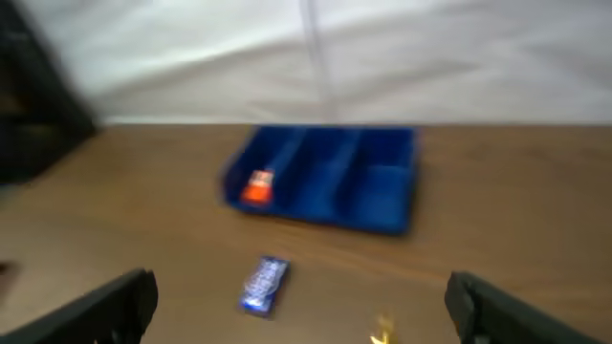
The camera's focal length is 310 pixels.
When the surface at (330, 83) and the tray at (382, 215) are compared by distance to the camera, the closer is the tray at (382, 215).
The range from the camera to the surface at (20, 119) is 0.90 meters.
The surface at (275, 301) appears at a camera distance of 0.41 meters.
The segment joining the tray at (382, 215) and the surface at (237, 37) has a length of 0.45 meters.
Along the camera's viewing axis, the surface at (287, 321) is 0.39 meters out.
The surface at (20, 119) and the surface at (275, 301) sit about 0.99 meters from each other.
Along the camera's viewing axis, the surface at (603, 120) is 0.50 meters out.
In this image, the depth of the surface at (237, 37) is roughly 0.62 meters.
